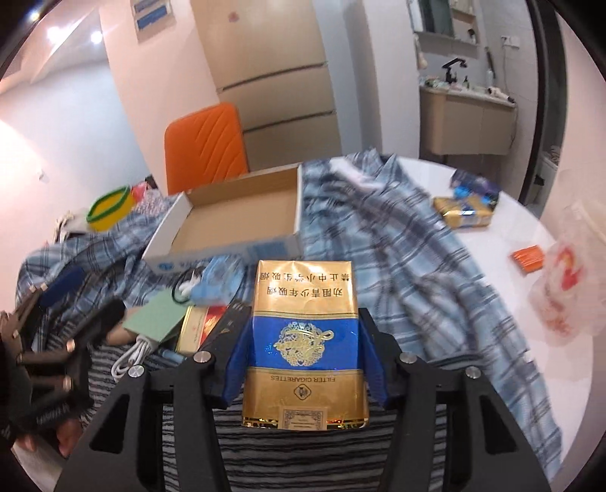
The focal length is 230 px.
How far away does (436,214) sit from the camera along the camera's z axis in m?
0.277

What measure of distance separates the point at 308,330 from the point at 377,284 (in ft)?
0.504

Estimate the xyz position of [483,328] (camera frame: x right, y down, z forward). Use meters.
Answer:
(0.154, 0.064, 0.146)

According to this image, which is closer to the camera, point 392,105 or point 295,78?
point 295,78

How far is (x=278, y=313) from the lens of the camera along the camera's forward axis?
0.328 feet

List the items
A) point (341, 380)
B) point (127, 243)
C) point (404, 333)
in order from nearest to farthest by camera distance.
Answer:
1. point (341, 380)
2. point (404, 333)
3. point (127, 243)

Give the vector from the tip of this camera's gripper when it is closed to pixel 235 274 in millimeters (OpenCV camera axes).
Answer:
(-80, -11, 139)

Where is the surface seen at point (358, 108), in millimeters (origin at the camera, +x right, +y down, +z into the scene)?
(398, -1025, 1381)

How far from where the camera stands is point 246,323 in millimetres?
96

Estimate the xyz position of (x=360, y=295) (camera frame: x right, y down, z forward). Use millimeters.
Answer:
(57, 42, 224)

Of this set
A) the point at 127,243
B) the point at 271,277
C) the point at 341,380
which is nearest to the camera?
the point at 341,380

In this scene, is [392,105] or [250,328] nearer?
[250,328]

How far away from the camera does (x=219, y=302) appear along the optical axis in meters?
0.225

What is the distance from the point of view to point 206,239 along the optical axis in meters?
0.353

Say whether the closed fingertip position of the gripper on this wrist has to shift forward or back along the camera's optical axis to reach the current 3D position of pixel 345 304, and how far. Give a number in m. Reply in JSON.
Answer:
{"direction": "back", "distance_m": 0.028}

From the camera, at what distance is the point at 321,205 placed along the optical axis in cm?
35.2

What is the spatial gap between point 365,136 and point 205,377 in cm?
168.9

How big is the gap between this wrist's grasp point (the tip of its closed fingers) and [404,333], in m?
0.113

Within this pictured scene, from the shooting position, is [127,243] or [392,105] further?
[392,105]

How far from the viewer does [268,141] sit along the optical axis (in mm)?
1044

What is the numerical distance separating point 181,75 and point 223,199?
1462mm

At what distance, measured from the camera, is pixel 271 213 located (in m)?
0.367

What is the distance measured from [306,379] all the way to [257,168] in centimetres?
119.2

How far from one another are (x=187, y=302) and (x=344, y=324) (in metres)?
0.215

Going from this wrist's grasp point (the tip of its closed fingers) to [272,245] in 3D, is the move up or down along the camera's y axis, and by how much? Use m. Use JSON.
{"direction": "up", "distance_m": 0.045}

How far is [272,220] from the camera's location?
35.4cm

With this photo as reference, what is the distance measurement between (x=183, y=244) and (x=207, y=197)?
0.118 meters
